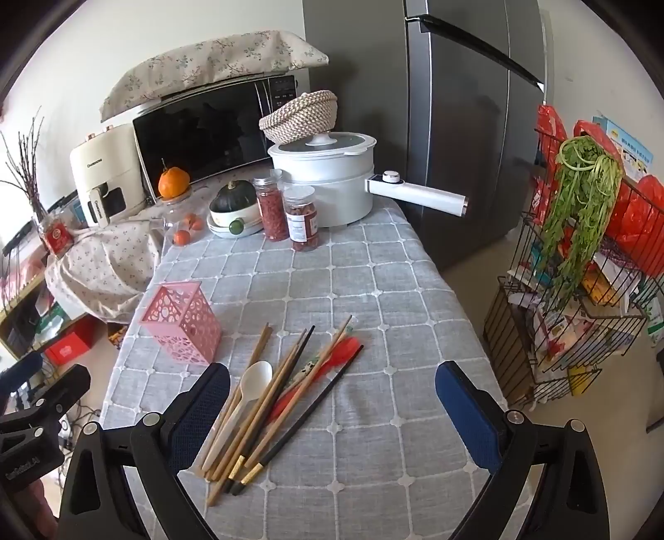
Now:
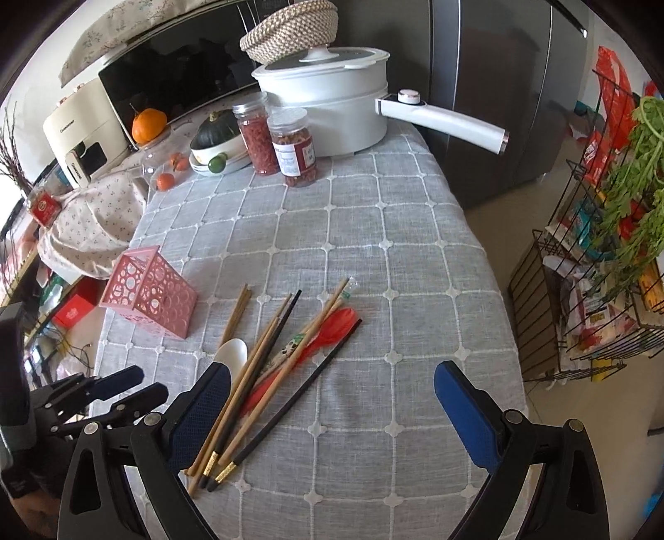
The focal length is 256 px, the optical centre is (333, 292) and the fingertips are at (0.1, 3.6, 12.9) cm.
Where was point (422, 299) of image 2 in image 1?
[408, 329]
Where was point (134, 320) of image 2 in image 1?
[167, 343]
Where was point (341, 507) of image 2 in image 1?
[362, 492]
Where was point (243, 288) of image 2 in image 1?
[265, 326]
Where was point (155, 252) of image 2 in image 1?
[197, 286]
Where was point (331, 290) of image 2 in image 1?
[337, 326]
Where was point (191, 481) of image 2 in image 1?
[215, 486]
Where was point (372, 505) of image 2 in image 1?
[388, 487]
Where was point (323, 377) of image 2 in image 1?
[336, 388]
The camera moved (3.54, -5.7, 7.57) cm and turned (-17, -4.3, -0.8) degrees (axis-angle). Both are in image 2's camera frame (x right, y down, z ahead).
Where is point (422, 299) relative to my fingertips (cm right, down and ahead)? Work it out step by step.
Match in image 1: (408, 329)
Lens distortion: small
With the camera's turn undone = (408, 329) rotated by (17, 4.3, 0.8) degrees = (430, 254)
Shift in y = 254 - 299 = -45 px
Pixels from centre = 254 - 292 = -38 px
Depth = (focal length · move down - pixels from centre · move ahead) / shift = (256 · (-5.7) - (-38) · 7.57) / (-45) = (-1459.2 - (-287.66)) / (-45) = -1171.54 / (-45) = 26.0 cm
Right of the camera ≈ 9.4 cm
Down from the camera ≈ 0.8 cm
From the fingertips = (right, down, depth) - fingertips = (9.4, 0.8, 26.0) - (0.1, 3.6, 12.9) = (9.3, -2.8, 13.1) cm
Between the fingers? no
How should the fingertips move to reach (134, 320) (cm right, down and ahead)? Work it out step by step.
Match in image 1: (167, 343)
Lens distortion: too large to triangulate
Estimated depth ≈ 23.5 cm
Right of the camera ≈ -23.7 cm
Down from the camera ≈ 3.4 cm
From the fingertips = (right, down, depth) - fingertips = (-23.7, 3.4, 23.5) - (0.1, 3.6, 12.9) = (-23.8, -0.2, 10.6) cm
Between the fingers? no
